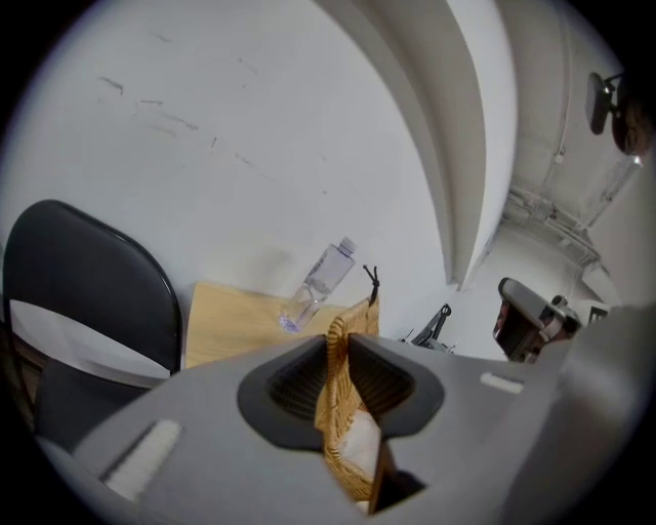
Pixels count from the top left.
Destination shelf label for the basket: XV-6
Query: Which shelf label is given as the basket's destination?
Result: The basket's destination shelf label is XV-6.
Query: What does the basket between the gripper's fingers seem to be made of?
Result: It seems to be made of woven wicker or a similar plant fibre, with a pale lining inside.
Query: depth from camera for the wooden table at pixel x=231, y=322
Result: About 237 mm.
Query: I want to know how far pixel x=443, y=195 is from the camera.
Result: About 581 mm.
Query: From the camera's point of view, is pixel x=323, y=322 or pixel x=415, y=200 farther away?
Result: Pixel x=415, y=200.
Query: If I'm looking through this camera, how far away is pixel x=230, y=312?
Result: About 253 mm.
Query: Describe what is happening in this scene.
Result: A gripper with dark ribbed fingers is at a woven basket in front of a scuffed white wall. A clear bottle is by a light wooden surface, and a black chair stands to the left. Pipes and other equipment can be seen toward the right, in a strongly curved wide-angle view.
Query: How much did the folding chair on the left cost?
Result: The photo doesn't show what the chair cost, so I can't tell.
